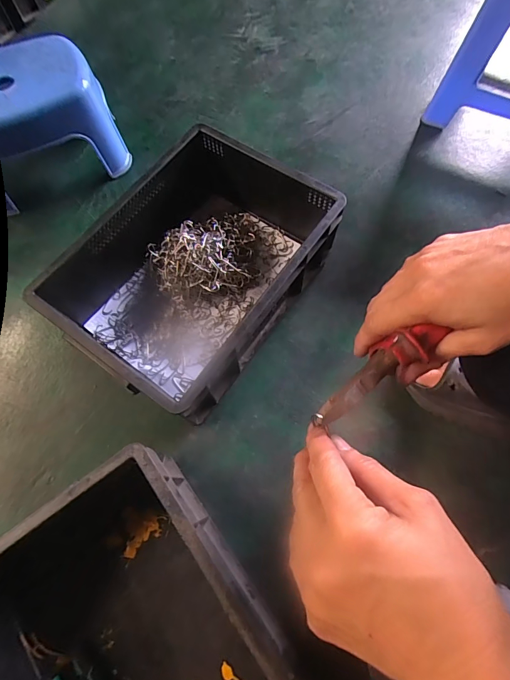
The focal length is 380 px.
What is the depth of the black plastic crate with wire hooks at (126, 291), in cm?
50.7
